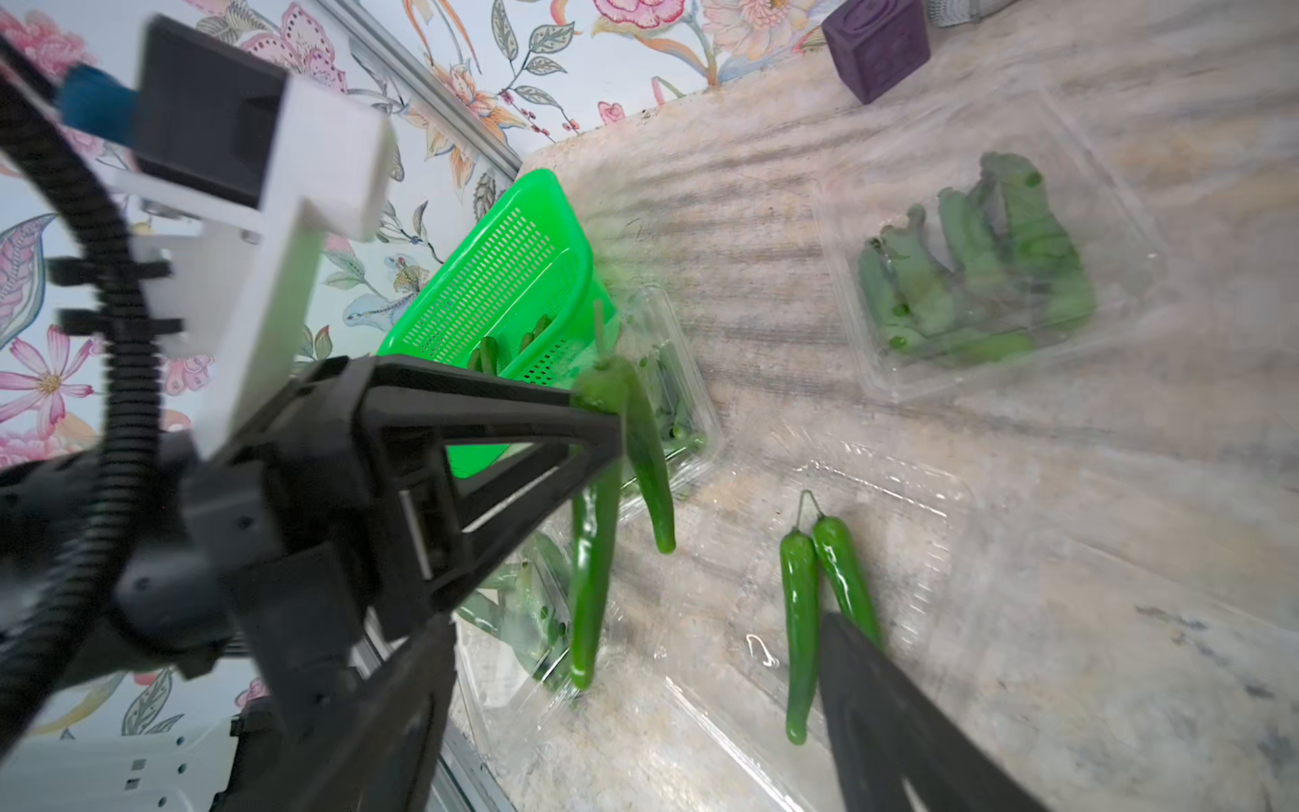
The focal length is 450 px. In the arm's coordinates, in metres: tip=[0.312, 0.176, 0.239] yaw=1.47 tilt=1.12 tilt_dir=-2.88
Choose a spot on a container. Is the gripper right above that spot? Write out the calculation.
Container: at (1049, 289)
Spot straight below the gripper: (879, 668)
Gap right in the image ≈ 0.132 m
Gap up in the image ≈ 0.160 m
Image right, in the arm's axes = (cos(yaw), sin(yaw)) = (cos(1.47), sin(1.47)) = (0.101, 0.995)
Image up, in the arm's axes = (-sin(yaw), cos(yaw)) = (-0.995, 0.101)
Move = gap right × image right + gap up × image up = 0.132 × (0.101, 0.995) + 0.160 × (-0.995, 0.101) = (-0.146, 0.148) m
Goal = tip + move = (0.312, 0.176) + (-0.146, 0.148) = (0.166, 0.324) m
Distance to move = √((-0.146)² + 0.148²) = 0.208 m
Lined up (within 0.02 m)? 0.208 ≥ 0.02, so no
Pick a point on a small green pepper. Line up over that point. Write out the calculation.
Small green pepper: at (795, 545)
Spot straight below the gripper: (879, 668)
Gap right in the image ≈ -0.023 m
Gap up in the image ≈ 0.059 m
Image right, in the arm's axes = (cos(yaw), sin(yaw)) = (cos(1.47), sin(1.47)) = (0.101, 0.995)
Image up, in the arm's axes = (-sin(yaw), cos(yaw)) = (-0.995, 0.101)
Move = gap right × image right + gap up × image up = -0.023 × (0.101, 0.995) + 0.059 × (-0.995, 0.101) = (-0.061, -0.017) m
Goal = tip + move = (0.312, 0.176) + (-0.061, -0.017) = (0.251, 0.159) m
Distance to move = √((-0.061)² + (-0.017)²) = 0.063 m
Lined up to begin with (within 0.02 m)? 0.063 ≥ 0.02, so no
